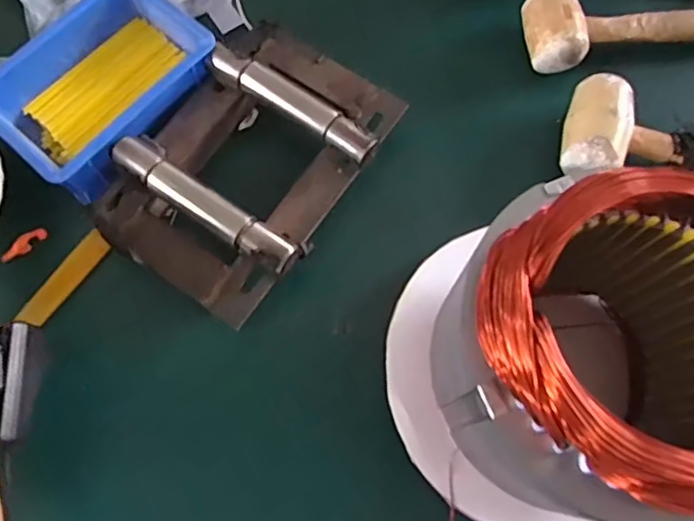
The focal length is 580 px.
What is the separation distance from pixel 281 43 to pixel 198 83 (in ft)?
0.226

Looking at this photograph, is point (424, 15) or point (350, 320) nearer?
point (350, 320)

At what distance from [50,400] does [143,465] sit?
7.0cm

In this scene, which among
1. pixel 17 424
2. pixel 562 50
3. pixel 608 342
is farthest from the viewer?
pixel 562 50

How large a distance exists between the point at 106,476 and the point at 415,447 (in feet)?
0.616

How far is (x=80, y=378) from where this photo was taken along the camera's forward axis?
381 millimetres

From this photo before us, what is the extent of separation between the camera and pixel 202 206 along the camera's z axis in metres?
0.377

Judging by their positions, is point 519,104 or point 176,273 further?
point 519,104

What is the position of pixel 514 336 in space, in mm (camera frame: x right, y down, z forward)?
(65, 29, 226)

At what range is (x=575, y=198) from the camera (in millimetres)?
235

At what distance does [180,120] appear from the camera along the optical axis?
0.412 metres

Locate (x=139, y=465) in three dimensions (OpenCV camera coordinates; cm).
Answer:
(-12.7, 12.5, 36.9)

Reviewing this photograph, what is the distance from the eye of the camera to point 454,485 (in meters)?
0.358

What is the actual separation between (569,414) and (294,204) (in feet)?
0.784

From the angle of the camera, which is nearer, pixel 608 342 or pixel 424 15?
pixel 608 342

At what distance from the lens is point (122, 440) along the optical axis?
37.2 centimetres

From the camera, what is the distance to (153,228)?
0.395 meters

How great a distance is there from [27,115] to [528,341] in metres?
0.388

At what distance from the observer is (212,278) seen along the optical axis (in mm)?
381

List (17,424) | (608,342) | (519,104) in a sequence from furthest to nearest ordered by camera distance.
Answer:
(519,104)
(608,342)
(17,424)

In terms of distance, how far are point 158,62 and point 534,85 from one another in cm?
29.5

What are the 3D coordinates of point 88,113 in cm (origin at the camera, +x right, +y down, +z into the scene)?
(-18.9, -10.9, 42.8)

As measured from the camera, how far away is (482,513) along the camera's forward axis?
35.3 cm
